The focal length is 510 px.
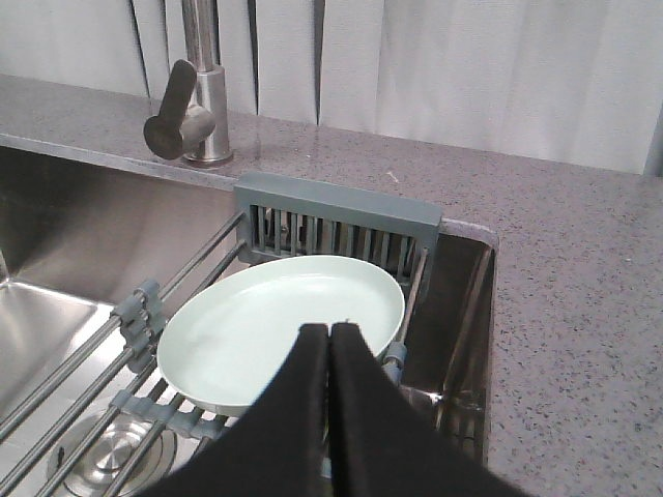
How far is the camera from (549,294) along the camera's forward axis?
0.36m

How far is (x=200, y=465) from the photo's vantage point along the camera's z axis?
6.4 cm

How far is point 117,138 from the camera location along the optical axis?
22.77 inches

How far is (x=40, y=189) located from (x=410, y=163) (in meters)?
0.40

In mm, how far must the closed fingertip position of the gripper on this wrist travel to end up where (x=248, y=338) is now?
288

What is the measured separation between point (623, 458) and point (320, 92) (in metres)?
0.48

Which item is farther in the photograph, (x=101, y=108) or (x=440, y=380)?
(x=101, y=108)

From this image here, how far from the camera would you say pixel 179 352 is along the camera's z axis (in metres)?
0.38

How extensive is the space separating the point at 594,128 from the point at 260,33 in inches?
14.84

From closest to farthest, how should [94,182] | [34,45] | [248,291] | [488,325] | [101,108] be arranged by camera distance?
[488,325]
[248,291]
[94,182]
[101,108]
[34,45]

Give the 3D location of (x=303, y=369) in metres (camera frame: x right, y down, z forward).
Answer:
(-0.004, 0.026, 0.094)

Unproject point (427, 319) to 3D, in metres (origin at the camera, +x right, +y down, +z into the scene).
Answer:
(0.092, 0.085, 0.481)

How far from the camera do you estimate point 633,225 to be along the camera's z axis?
449 millimetres

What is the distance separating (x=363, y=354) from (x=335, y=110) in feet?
1.78

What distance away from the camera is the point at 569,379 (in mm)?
291

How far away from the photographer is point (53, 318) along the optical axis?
59.2 cm

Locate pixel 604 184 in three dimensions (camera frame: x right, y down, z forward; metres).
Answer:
(0.274, -0.043, 0.518)

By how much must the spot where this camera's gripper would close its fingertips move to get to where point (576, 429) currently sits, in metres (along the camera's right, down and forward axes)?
(0.125, 0.071, 0.141)

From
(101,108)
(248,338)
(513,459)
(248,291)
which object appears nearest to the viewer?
(513,459)

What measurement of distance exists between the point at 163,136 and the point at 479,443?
13.82 inches

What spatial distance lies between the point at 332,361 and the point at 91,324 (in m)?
0.56

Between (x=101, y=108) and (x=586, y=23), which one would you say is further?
(x=101, y=108)

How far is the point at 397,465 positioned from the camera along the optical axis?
6.6cm

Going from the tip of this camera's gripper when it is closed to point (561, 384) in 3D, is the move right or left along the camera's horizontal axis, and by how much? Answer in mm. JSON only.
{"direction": "right", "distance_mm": 129}

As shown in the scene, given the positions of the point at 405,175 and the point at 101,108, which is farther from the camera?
the point at 101,108

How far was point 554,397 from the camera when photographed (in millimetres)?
279

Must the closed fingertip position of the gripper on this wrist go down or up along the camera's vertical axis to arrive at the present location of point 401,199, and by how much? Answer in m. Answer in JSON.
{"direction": "up", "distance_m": 0.056}
